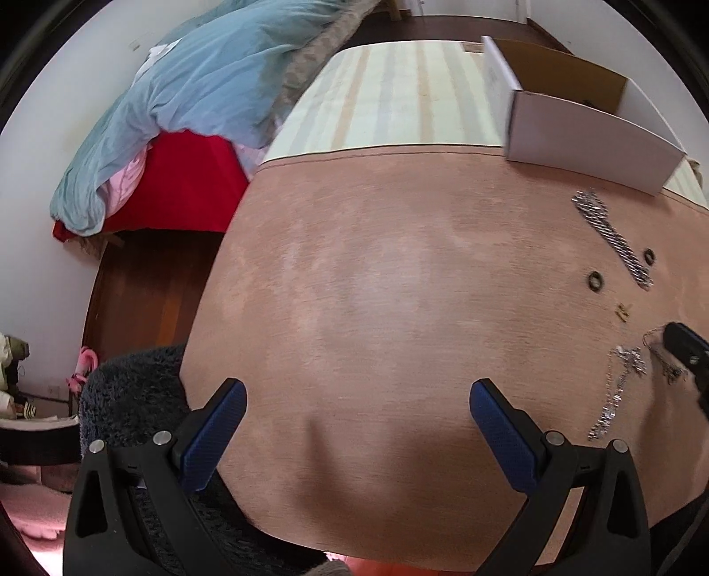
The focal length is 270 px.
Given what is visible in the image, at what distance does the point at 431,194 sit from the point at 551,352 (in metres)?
0.135

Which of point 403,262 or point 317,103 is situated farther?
point 317,103

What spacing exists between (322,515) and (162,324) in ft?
3.290

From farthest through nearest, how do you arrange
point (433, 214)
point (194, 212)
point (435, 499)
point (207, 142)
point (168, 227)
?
point (168, 227) → point (194, 212) → point (207, 142) → point (433, 214) → point (435, 499)

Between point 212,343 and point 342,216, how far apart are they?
5.72 inches

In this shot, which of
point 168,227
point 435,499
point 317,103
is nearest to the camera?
point 435,499

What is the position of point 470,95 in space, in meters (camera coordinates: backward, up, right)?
(-0.205, 0.214, 0.118)

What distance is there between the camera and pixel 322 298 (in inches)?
7.15

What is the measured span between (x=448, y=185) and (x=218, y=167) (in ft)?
1.266

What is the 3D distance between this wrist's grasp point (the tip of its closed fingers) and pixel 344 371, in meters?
0.035

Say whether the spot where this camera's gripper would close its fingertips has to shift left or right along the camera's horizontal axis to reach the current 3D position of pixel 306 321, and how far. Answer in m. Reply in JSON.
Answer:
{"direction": "left", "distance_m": 0.034}

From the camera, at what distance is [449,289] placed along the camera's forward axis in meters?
0.160

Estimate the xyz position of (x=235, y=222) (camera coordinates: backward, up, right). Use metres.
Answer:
(-0.228, 0.073, -0.113)

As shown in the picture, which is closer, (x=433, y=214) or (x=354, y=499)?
(x=354, y=499)

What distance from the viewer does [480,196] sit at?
0.562 feet

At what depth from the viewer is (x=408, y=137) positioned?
20.5 centimetres

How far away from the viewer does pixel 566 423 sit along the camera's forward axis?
0.115m

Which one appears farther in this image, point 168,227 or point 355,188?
point 168,227

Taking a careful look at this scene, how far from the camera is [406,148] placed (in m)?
0.202

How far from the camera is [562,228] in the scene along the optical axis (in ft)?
0.484

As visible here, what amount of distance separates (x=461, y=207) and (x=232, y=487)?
0.270 m

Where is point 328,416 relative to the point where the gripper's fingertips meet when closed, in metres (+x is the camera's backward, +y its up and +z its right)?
(-0.028, -0.037, -0.017)

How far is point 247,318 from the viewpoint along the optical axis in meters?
0.194

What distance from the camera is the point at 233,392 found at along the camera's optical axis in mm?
97

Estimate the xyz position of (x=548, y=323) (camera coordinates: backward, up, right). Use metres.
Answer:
(-0.136, -0.014, 0.118)

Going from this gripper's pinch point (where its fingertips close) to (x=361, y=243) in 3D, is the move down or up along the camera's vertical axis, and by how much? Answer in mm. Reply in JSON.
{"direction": "up", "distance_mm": 74}

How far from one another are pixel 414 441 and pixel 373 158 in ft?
0.700
